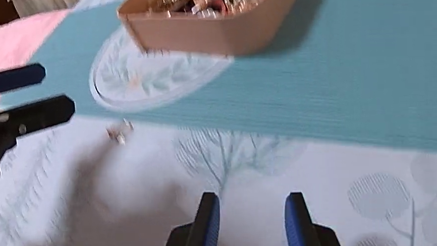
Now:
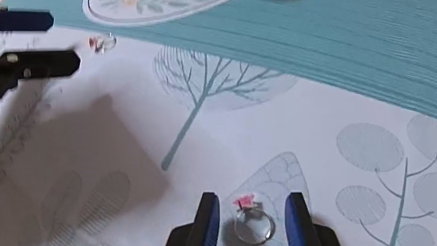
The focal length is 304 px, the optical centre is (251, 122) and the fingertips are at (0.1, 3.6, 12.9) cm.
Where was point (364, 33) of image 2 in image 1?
[361, 77]
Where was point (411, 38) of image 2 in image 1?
[405, 69]
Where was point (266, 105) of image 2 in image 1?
[283, 176]
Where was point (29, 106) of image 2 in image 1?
[68, 201]
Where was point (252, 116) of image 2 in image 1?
[271, 187]
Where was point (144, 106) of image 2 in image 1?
[174, 193]
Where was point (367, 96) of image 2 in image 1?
[371, 147]
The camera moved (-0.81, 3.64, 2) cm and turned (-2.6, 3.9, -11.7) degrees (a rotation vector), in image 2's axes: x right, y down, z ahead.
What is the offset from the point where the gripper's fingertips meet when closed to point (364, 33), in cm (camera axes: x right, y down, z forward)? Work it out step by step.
Match in image 1: (361, 77)
Lens distortion: too large to triangulate
Depth: about 20.7 cm
Right of the camera: about 8.4 cm
Down from the camera: about -6.5 cm
Offset = (right, down, depth) - fingertips = (8.4, -6.5, 20.7) - (0.1, 3.6, 12.9) = (8.3, -10.1, 7.8) cm
Is that point where the fingertips would close? no
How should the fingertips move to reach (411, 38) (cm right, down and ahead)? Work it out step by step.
Match in image 1: (405, 69)
Lens distortion: too large to triangulate
Depth: about 20.3 cm
Right of the camera: about 12.2 cm
Down from the camera: about -6.4 cm
Offset = (right, down, depth) - fingertips = (12.2, -6.4, 20.3) - (0.1, 3.6, 12.9) = (12.1, -10.0, 7.4) cm
Is that point where the fingertips would close? no
